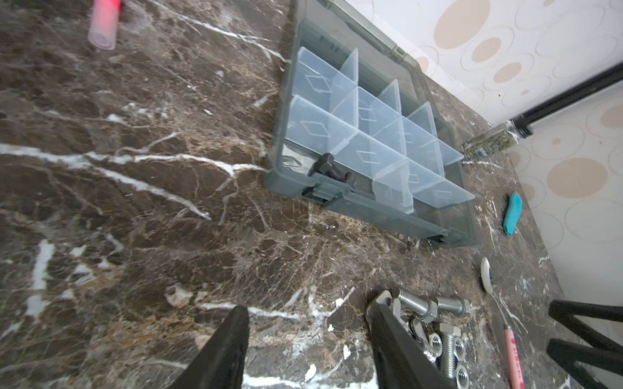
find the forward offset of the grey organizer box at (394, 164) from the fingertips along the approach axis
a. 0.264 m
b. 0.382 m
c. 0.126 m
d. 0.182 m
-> d
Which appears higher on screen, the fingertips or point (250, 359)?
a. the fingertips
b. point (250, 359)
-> a
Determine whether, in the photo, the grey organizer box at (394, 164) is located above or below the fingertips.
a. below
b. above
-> b
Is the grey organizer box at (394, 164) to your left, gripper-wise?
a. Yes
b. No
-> b
